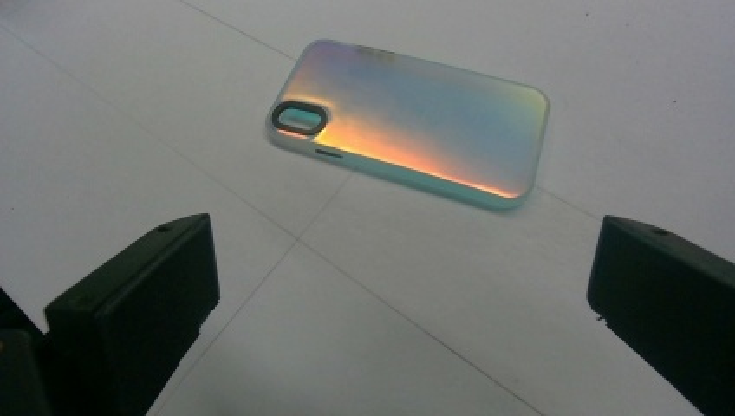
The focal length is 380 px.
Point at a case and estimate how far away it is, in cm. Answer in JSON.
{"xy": [411, 118], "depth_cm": 21.3}
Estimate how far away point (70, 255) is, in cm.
20.0
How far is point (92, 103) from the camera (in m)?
0.243
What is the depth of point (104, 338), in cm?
5.7
